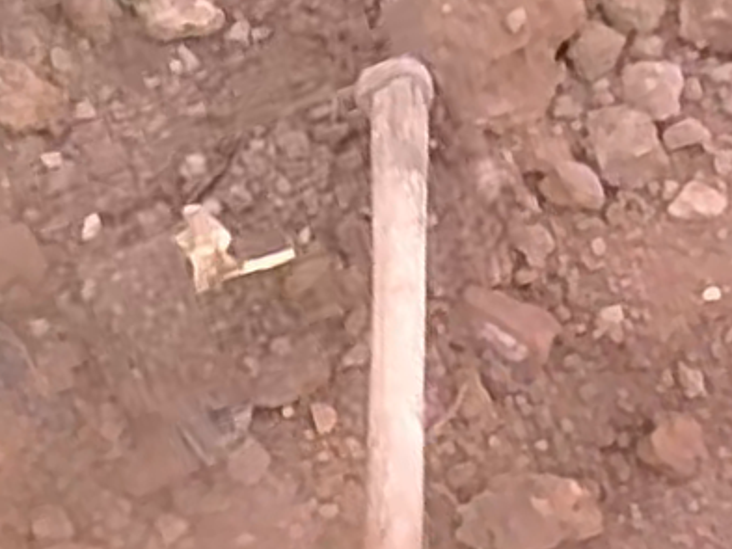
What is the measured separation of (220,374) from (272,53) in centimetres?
42.1

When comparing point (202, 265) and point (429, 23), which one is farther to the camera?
point (429, 23)

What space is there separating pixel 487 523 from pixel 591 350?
0.220 metres

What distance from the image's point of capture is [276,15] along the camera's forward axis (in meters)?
1.502

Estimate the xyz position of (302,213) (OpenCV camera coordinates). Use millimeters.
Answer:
(-63, -61, 1297)

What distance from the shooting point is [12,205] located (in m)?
1.364

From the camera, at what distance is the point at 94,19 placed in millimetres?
1438

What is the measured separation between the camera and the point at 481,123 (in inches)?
57.56

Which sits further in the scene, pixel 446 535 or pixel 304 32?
pixel 304 32

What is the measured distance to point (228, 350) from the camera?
124.5cm

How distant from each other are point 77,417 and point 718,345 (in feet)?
2.173

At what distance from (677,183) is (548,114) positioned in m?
0.161

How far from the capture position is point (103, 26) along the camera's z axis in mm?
1451

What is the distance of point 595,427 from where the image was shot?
1313 mm

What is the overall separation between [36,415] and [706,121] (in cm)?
79.2

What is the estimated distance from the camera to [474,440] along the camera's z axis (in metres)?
1.313

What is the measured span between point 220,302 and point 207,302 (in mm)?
13

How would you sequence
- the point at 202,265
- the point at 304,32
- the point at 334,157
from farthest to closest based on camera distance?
the point at 304,32, the point at 334,157, the point at 202,265

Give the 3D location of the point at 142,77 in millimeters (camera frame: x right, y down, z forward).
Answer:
(-257, -228, 1485)

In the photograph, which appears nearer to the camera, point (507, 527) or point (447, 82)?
point (507, 527)

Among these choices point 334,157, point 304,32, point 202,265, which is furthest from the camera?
point 304,32

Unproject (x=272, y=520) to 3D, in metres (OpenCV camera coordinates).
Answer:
(-0.092, 0.244, 1.290)

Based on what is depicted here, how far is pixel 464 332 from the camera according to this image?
4.395 feet
